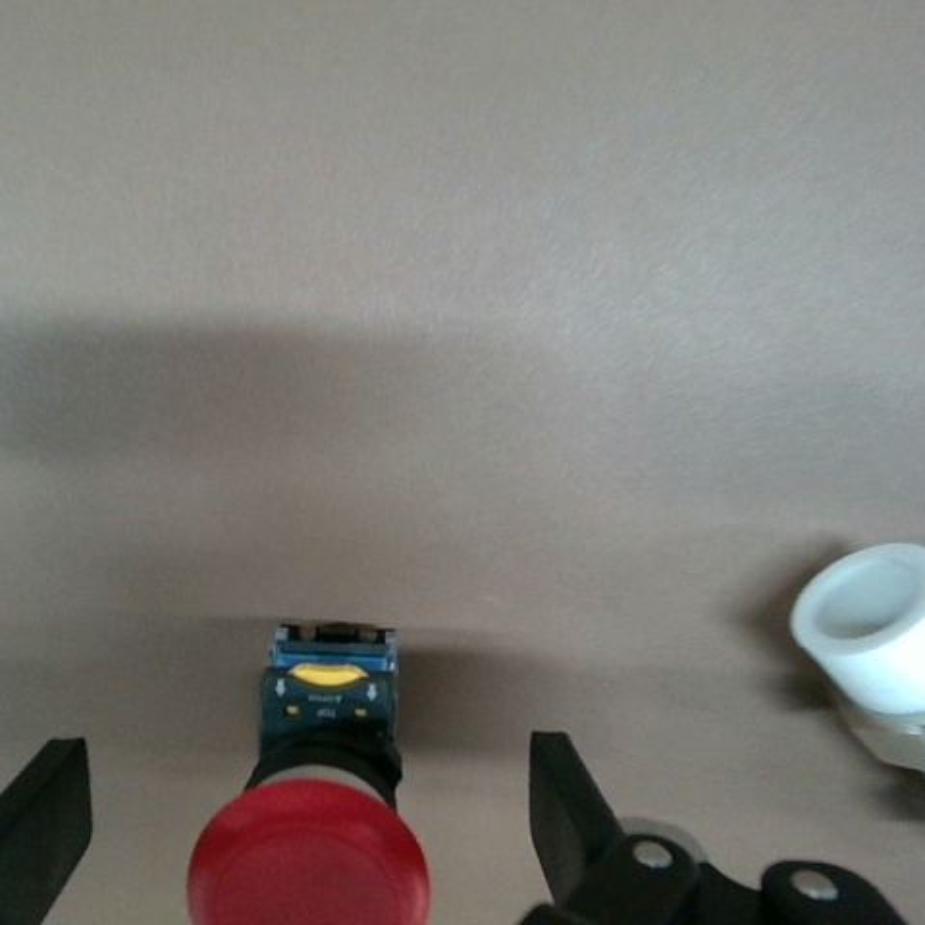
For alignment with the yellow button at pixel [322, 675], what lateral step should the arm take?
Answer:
right: 2 mm
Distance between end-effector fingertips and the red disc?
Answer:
51 mm
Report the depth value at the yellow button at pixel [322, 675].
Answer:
158 mm
